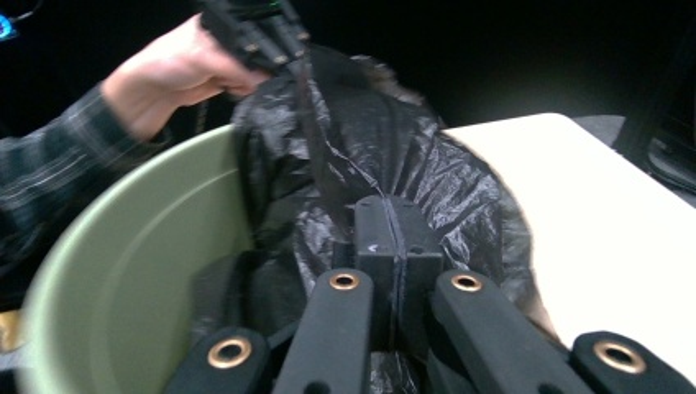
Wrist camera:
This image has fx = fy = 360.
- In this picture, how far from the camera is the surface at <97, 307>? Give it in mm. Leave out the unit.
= 174
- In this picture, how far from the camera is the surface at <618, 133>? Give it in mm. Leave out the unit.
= 1405
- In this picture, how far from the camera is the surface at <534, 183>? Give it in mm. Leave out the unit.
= 470
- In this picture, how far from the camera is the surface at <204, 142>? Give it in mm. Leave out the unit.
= 236
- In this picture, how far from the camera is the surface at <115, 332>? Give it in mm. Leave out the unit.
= 181
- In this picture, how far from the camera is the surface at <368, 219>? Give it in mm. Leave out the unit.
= 104
